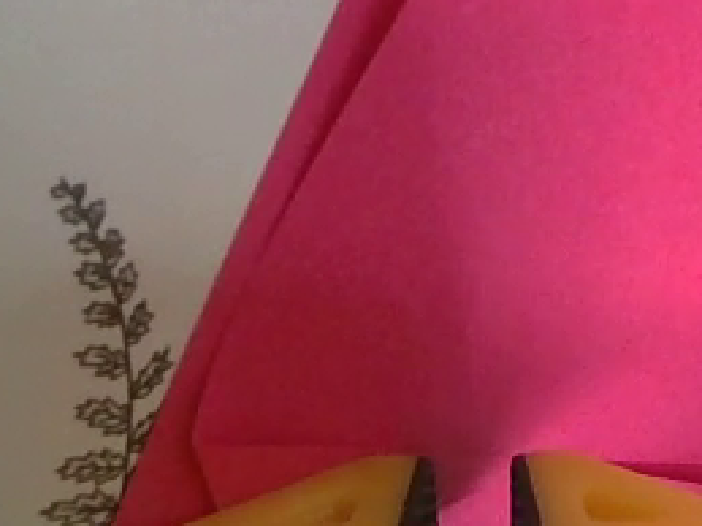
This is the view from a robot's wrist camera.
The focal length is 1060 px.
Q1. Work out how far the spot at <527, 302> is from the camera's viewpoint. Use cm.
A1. 10 centimetres

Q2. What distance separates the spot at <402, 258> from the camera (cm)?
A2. 9 centimetres

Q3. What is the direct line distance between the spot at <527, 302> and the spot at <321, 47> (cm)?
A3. 4 centimetres

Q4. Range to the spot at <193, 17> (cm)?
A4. 7 centimetres

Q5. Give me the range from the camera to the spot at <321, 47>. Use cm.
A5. 7 centimetres

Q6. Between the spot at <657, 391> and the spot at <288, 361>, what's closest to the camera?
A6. the spot at <288, 361>

